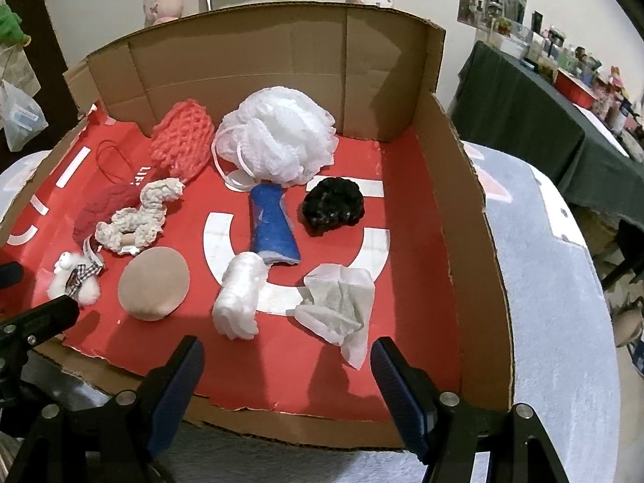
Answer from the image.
Moving the cardboard tray at (370, 65) over to the blue roll at (273, 242) requires a horizontal shift in the frame to the left.
Along the image's vertical axis, the black scrunchie at (334, 204) is displaced from the white tissue at (337, 310) in this direction: up.
In this photo, the way the white cotton wad at (235, 306) must go, left or right, to reach the white tissue at (337, 310) is right.
